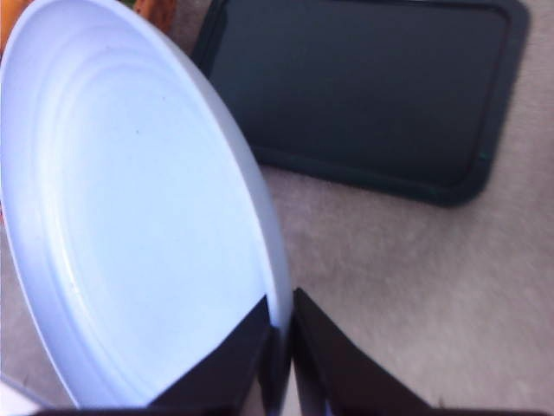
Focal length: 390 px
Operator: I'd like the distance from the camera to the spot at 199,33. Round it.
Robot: roughly 37 centimeters
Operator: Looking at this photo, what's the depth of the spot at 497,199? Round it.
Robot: roughly 26 centimeters
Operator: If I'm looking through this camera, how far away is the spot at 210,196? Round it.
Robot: roughly 14 centimeters
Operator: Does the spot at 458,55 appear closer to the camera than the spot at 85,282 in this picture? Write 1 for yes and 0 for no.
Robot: 0
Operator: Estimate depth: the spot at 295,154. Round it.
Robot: roughly 31 centimeters
